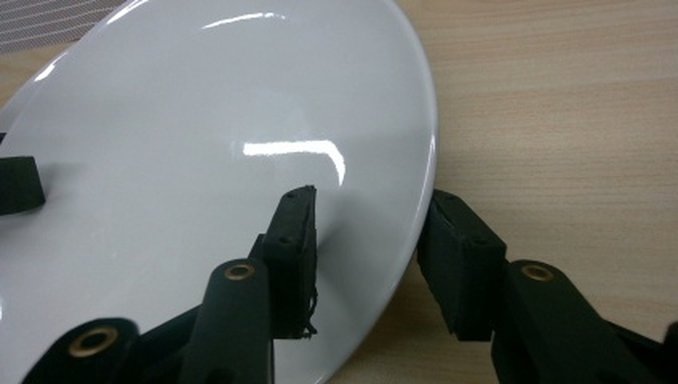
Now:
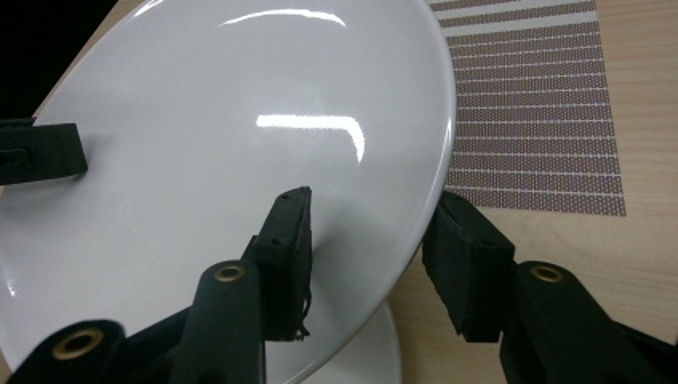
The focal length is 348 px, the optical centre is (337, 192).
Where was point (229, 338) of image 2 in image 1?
on the gripper
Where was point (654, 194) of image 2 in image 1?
out of view
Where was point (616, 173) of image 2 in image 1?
out of view
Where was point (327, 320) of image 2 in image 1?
moved
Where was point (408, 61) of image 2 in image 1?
out of view
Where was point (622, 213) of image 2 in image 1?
out of view
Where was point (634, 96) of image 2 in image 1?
out of view
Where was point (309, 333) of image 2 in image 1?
on the gripper
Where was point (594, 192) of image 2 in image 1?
out of view
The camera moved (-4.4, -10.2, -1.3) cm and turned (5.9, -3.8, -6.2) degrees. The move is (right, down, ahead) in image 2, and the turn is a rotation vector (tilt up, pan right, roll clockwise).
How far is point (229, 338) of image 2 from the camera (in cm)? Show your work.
Same point in image 1: it moves with the camera, so can't triangulate
Depth by eye ≈ 5.3 cm
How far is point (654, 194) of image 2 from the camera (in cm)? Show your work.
Same point in image 1: out of view, so can't triangulate
Depth by eye ≈ 18.7 cm
